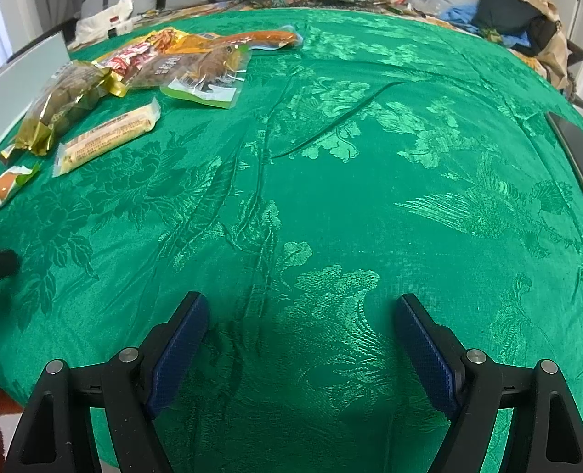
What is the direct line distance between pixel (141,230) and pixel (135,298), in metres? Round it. About 0.04 m, straight-line.
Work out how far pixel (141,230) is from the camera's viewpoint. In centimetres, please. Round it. Approximately 14 cm.
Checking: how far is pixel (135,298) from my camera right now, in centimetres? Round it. It's 12 cm away.
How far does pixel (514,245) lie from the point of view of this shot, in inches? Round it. 5 in.
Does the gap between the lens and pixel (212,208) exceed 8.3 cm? Yes
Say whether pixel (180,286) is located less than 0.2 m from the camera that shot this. Yes
